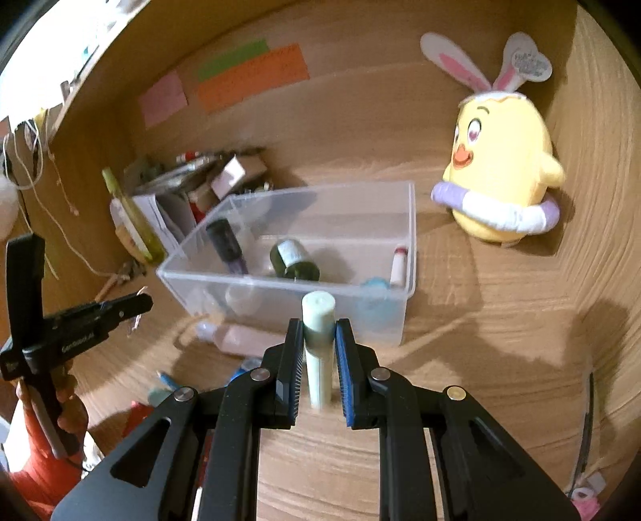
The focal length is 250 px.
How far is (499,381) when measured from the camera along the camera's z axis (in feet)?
0.457

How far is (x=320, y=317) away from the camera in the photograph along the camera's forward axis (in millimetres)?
109

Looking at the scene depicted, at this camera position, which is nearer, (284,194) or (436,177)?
(284,194)

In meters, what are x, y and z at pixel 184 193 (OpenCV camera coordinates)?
(-0.221, -0.123, 0.362)

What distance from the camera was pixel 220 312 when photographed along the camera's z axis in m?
0.261

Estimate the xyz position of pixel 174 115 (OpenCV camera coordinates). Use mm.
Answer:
(-284, -304, 370)

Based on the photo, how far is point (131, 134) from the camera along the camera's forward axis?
1.360 feet

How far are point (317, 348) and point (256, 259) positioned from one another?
24.0 cm

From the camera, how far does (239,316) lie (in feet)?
0.824

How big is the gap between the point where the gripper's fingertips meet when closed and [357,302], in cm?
4.7

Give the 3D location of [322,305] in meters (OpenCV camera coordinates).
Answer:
(0.003, 0.017, 0.110)

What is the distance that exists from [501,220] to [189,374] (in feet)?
1.116

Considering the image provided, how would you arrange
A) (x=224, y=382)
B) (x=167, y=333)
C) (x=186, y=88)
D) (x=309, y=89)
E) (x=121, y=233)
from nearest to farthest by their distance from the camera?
(x=224, y=382) < (x=167, y=333) < (x=309, y=89) < (x=186, y=88) < (x=121, y=233)

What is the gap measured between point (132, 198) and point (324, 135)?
35.2cm

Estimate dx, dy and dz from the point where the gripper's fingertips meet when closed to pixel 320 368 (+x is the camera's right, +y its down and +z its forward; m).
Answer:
(0.002, 0.021, 0.004)

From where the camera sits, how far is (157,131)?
40.1 centimetres

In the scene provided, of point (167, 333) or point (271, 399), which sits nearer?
point (271, 399)

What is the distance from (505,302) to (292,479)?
241mm

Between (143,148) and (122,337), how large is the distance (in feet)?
1.433

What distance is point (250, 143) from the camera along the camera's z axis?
388 mm

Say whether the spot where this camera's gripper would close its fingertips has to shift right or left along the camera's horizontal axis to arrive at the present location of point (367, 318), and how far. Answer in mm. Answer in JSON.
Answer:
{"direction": "right", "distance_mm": 37}

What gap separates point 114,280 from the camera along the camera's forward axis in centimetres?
41.8

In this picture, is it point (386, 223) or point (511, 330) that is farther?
point (386, 223)

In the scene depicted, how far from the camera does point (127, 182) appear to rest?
1.238 feet

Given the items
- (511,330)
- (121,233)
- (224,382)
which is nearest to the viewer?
(511,330)

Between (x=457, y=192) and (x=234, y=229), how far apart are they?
0.299m

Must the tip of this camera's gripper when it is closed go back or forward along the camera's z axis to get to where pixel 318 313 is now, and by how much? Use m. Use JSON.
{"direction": "back", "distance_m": 0.021}
